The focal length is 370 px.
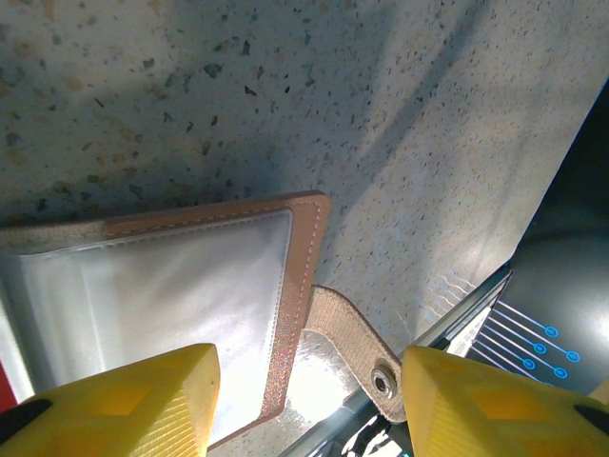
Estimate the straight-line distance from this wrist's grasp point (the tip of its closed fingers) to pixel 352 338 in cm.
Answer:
3.7

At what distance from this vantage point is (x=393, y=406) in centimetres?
11.2

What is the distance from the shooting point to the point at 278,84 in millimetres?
98

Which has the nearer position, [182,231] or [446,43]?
[182,231]

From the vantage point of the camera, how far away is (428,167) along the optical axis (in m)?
0.19

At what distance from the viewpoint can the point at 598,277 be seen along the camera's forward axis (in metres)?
0.50

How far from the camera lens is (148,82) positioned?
7.5cm

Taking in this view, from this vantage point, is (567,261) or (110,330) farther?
(567,261)

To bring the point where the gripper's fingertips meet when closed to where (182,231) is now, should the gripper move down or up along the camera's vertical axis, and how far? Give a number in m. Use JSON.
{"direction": "up", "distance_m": 0.033}

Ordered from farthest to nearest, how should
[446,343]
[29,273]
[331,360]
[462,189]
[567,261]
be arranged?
[567,261]
[446,343]
[462,189]
[331,360]
[29,273]

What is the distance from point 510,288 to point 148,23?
2.120 feet

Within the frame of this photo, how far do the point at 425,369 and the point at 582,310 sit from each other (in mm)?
588

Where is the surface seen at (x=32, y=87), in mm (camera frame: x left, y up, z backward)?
(46, 24, -63)

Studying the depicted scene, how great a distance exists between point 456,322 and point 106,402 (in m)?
0.45

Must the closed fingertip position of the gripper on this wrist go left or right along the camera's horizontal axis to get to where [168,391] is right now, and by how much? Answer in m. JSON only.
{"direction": "left", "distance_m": 0.026}

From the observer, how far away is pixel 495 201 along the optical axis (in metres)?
0.31

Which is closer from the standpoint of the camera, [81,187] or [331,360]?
[81,187]

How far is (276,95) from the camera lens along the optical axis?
100 millimetres

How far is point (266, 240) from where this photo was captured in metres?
0.10

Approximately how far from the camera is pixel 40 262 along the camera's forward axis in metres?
0.07

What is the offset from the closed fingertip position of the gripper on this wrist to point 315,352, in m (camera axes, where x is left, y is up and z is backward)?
(-0.005, -0.033, -0.106)

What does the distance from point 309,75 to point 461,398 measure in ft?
0.29

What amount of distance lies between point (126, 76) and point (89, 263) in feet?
0.12

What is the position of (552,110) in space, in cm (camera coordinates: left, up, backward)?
(-20.7, 9.8, -30.6)

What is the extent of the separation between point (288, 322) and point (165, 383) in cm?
5.9

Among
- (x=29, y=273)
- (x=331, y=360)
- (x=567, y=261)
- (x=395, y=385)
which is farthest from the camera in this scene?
(x=567, y=261)

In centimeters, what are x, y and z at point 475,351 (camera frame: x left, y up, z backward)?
(-30.4, -22.0, -65.5)
